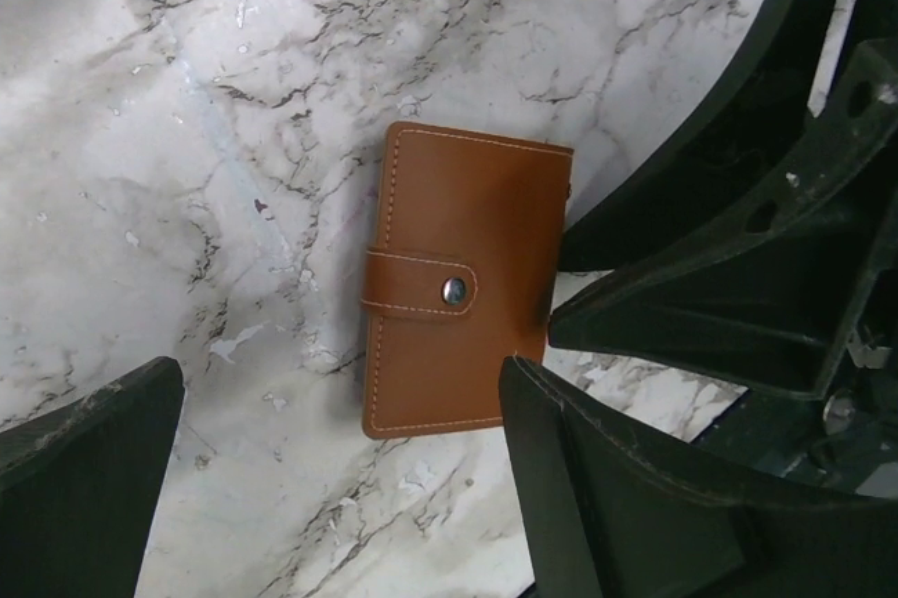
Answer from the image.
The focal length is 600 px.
* **the brown cover near [474, 191] forward offset from the fingertips along the approach axis:** 7.4 cm.
* **the brown cover near [474, 191] left or right of hand:** Right.
